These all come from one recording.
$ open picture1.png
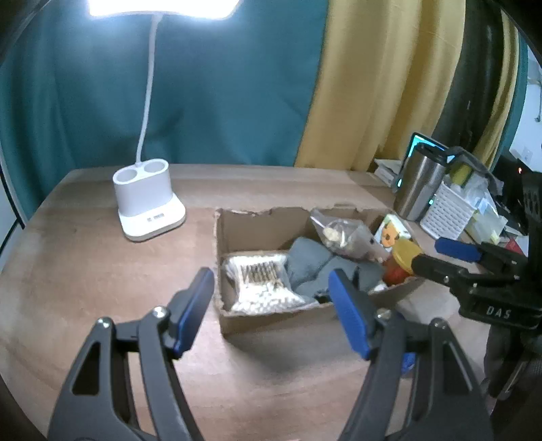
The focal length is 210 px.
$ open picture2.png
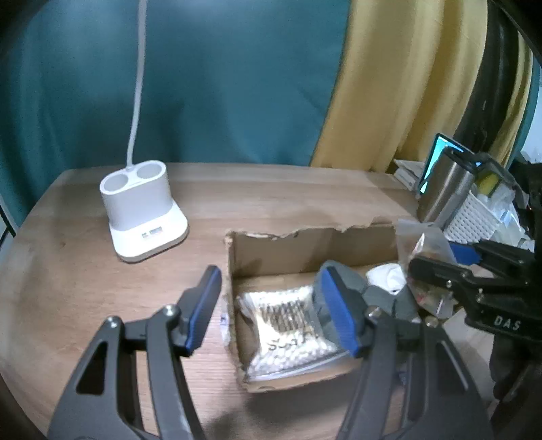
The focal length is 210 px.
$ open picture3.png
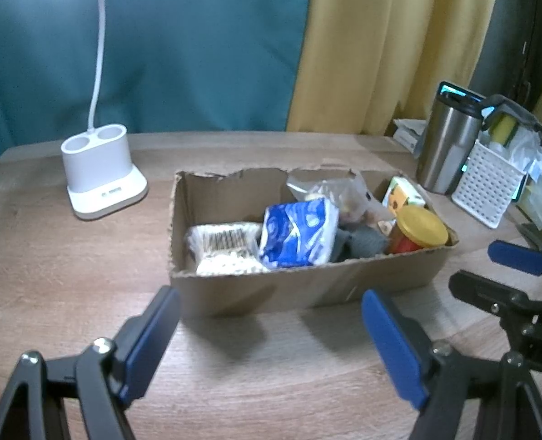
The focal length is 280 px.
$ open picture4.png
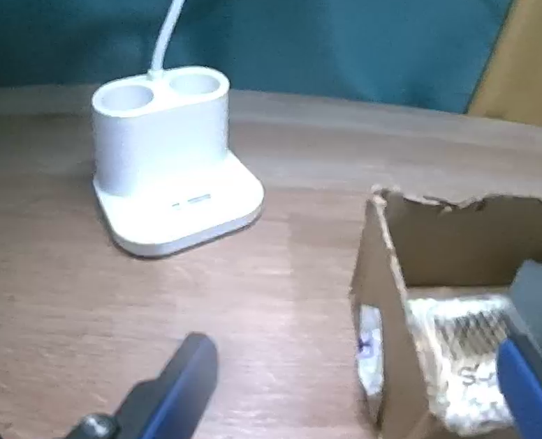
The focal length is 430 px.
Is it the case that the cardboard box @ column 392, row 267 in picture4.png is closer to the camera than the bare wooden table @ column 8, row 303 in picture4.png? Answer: Yes
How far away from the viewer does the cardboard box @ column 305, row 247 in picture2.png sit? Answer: 19.8 cm
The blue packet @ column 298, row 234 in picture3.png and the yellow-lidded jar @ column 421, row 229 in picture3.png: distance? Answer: 12.0 cm
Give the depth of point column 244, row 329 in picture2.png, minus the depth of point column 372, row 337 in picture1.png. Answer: 10.8 cm
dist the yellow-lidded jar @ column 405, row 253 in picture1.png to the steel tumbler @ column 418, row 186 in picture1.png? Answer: 21.9 cm
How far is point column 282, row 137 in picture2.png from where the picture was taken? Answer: 38.4 cm
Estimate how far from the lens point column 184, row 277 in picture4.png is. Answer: 24.1 cm
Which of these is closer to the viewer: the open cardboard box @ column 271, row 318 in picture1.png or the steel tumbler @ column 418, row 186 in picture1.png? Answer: The open cardboard box
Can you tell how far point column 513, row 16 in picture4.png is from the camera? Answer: 35.6 cm
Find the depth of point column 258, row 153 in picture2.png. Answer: 40.2 cm
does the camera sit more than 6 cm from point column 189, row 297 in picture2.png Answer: Yes
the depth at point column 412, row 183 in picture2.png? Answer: 43.3 cm
